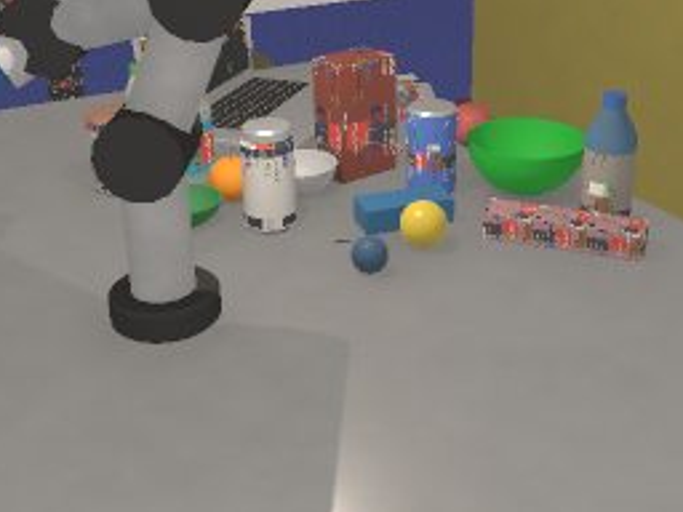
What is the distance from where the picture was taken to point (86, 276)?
3.686 ft

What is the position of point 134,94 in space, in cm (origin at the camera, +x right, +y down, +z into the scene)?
(-19.3, -15.0, 90.6)

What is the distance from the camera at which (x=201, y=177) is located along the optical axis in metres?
1.350

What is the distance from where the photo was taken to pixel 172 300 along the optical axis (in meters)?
0.997

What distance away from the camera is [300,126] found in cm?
152.4

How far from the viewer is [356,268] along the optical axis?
43.50 inches

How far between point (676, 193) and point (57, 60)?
1.083m

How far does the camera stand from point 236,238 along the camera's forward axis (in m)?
1.201

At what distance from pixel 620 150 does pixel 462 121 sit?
1.059 feet

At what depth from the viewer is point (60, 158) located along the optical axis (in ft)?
4.771

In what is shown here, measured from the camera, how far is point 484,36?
2.031 meters

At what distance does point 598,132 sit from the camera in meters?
1.153

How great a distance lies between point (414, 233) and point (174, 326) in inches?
12.13

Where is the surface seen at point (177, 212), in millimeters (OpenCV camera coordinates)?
(-161, -44, 962)

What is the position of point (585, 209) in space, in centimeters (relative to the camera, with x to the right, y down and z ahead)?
(30.2, -5.8, 120.3)
